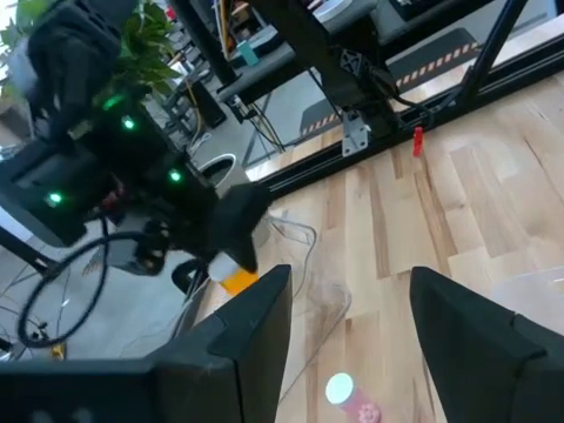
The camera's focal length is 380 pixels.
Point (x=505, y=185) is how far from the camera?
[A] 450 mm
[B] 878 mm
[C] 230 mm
A
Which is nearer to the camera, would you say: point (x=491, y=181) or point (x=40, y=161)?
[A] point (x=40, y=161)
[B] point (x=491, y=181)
A
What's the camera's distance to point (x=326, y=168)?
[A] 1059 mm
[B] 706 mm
B
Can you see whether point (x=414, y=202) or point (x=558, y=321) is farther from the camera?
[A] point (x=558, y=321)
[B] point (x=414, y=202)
B
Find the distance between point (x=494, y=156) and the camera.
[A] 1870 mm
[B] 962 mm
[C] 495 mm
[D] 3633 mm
C
